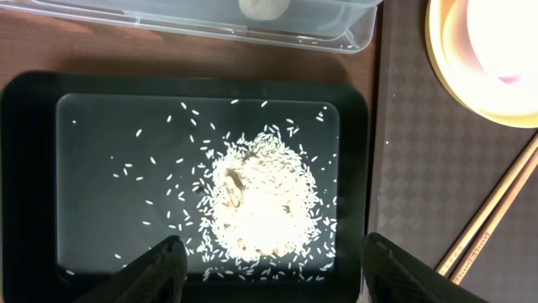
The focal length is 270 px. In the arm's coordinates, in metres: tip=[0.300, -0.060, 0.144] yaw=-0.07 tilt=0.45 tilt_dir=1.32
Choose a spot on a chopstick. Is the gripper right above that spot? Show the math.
Chopstick: pixel (472, 230)
Spot straight below the gripper: (254, 187)
Offset right in the image ≈ 0.207 m
Offset up in the image ≈ -0.042 m
Image right, in the arm's axes = (cos(yaw), sin(yaw)) = (cos(-0.07), sin(-0.07)) = (0.998, -0.070)
Image up, in the arm's axes = (-sin(yaw), cos(yaw)) = (0.070, 0.998)
Move = offset right × image right + offset up × image up = 0.207 × (0.998, -0.070) + (-0.042) × (0.070, 0.998) = (0.204, -0.056) m
Goal = tip + move = (0.300, -0.060) + (0.204, -0.056) = (0.504, -0.116) m
Distance to move = √(0.204² + (-0.056)²) = 0.212 m
Lined up (within 0.02 m)? 0.212 ≥ 0.02, so no
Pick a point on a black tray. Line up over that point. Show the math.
Black tray: pixel (36, 280)
Spot straight below the gripper: (254, 187)
Offset right in the image ≈ -0.176 m
Offset up in the image ≈ -0.076 m
Image right, in the arm's axes = (cos(yaw), sin(yaw)) = (cos(-0.07), sin(-0.07)) = (0.998, -0.070)
Image up, in the arm's axes = (-sin(yaw), cos(yaw)) = (0.070, 0.998)
Move = offset right × image right + offset up × image up = -0.176 × (0.998, -0.070) + (-0.076) × (0.070, 0.998) = (-0.181, -0.064) m
Goal = tip + move = (0.300, -0.060) + (-0.181, -0.064) = (0.119, -0.124) m
Distance to move = √((-0.181)² + (-0.064)²) = 0.192 m
Lined up before moving (within 0.02 m)? 0.192 ≥ 0.02, so no
